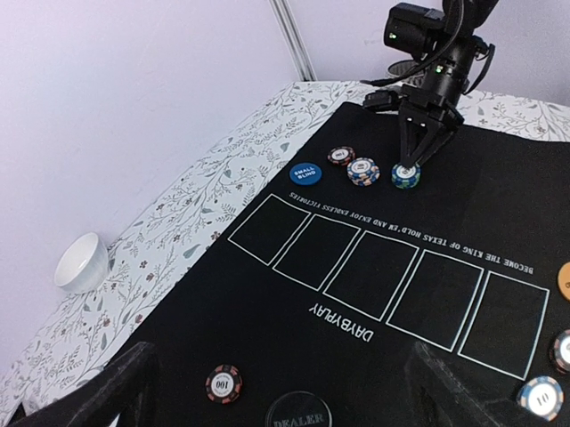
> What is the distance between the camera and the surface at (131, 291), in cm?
About 43.2 cm
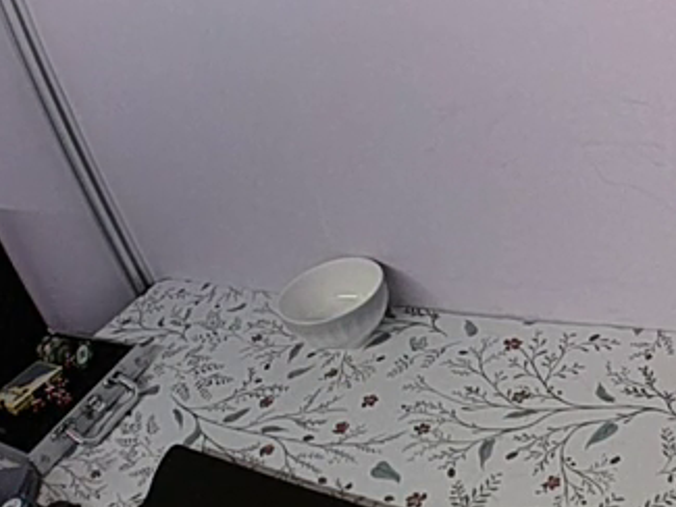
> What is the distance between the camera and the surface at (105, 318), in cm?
About 106.6 cm
